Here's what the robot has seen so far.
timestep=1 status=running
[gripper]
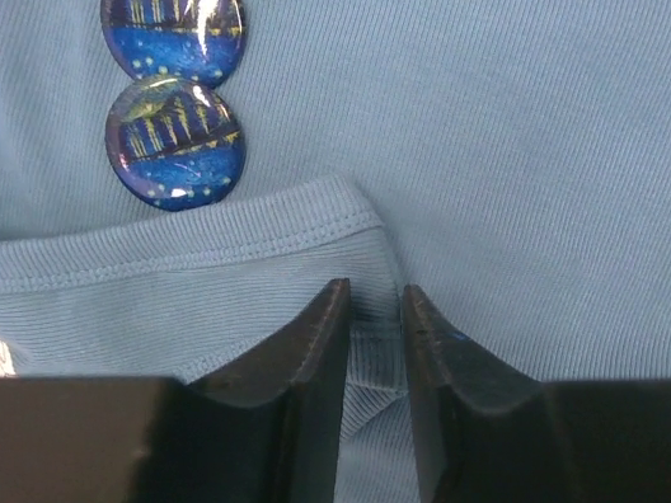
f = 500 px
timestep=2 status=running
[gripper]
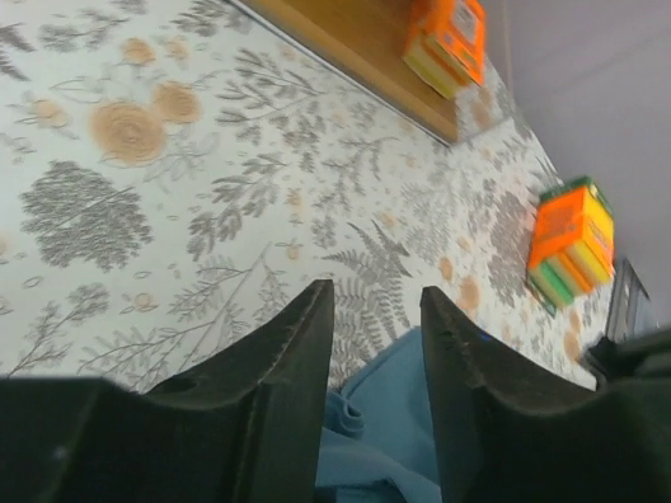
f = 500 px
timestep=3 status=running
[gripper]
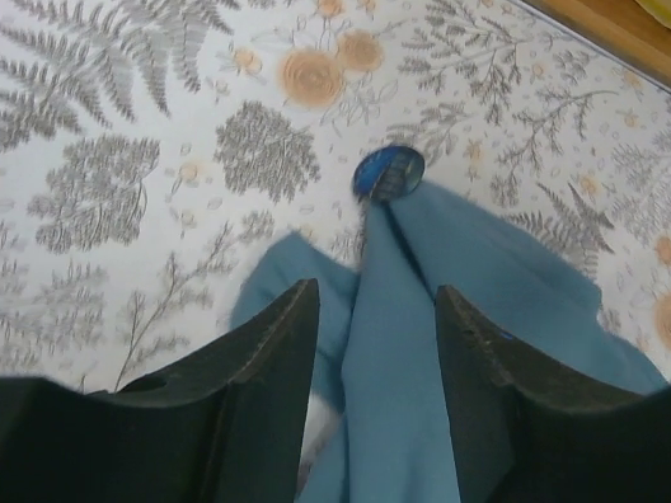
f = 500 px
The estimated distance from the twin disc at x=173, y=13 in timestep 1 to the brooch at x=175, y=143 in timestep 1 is 3.9 centimetres.
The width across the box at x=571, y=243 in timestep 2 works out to 9.9 centimetres.
